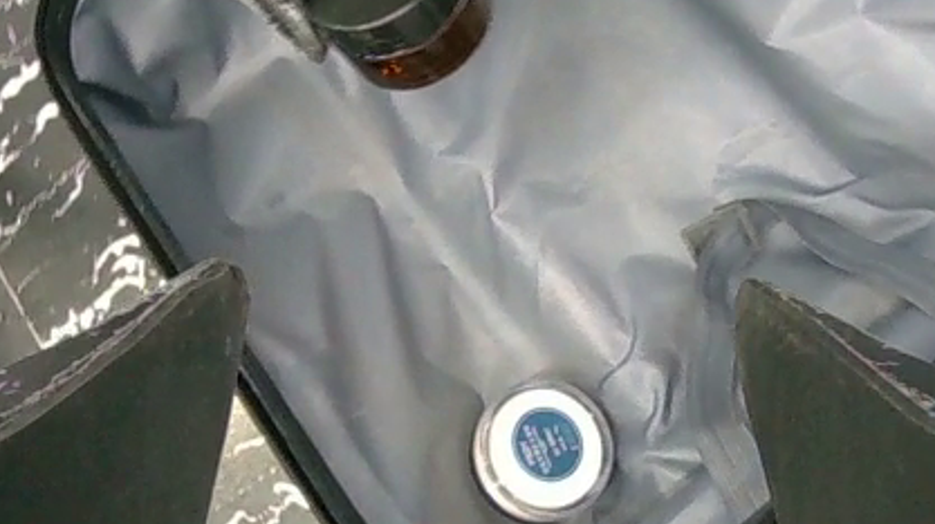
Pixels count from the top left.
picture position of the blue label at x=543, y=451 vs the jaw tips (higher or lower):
lower
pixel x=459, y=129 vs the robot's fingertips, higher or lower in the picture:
higher
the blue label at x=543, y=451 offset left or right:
1.0 inches to the right
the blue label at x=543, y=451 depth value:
15.9 inches
